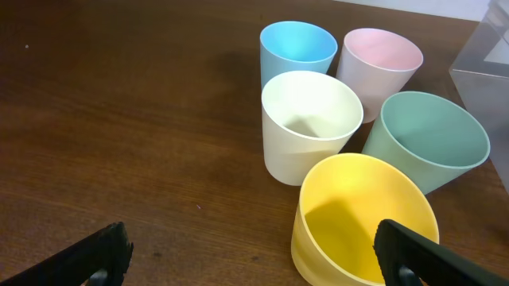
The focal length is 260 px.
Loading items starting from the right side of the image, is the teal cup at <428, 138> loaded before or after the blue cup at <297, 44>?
before
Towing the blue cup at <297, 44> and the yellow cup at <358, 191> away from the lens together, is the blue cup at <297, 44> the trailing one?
no
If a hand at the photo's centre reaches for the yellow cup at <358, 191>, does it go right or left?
right
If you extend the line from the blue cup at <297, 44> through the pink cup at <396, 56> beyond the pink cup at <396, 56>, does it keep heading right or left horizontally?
right
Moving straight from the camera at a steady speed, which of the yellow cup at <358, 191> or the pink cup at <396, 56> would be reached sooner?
the yellow cup
